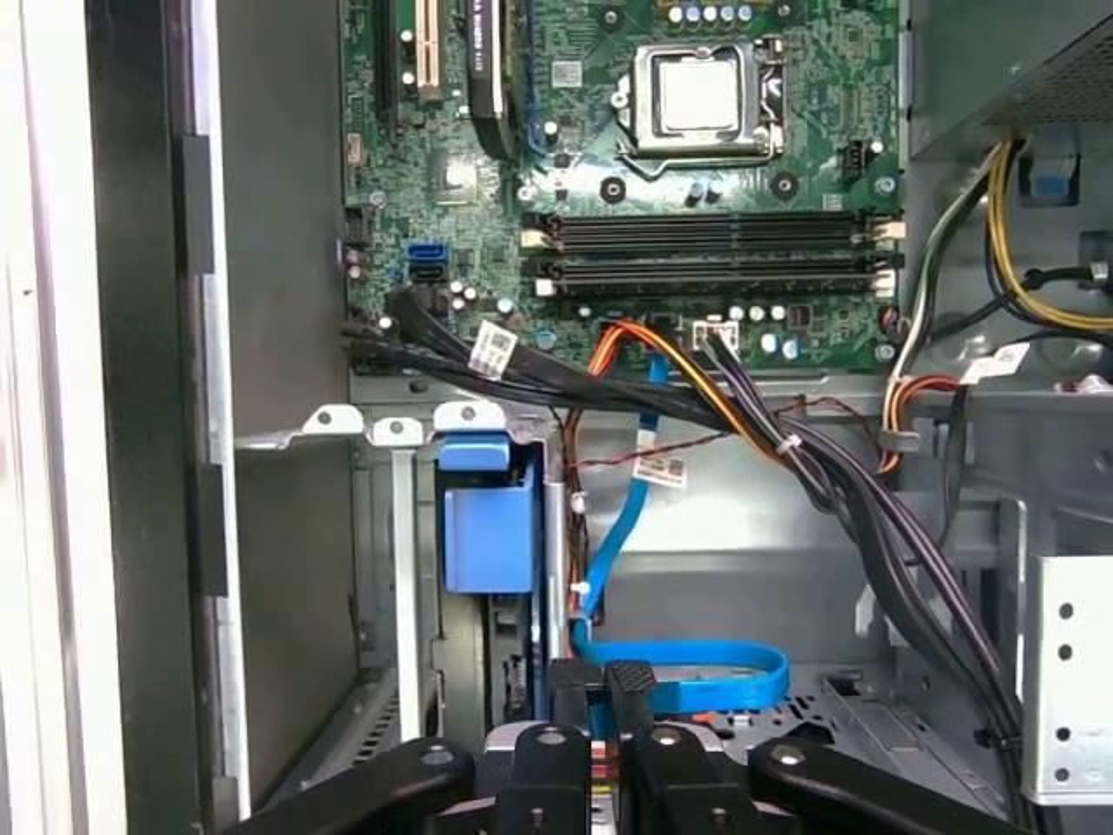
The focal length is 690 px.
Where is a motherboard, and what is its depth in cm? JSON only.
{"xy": [569, 166], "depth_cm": 30.4}
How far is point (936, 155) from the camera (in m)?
0.302
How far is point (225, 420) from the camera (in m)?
0.163
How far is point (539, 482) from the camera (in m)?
0.184
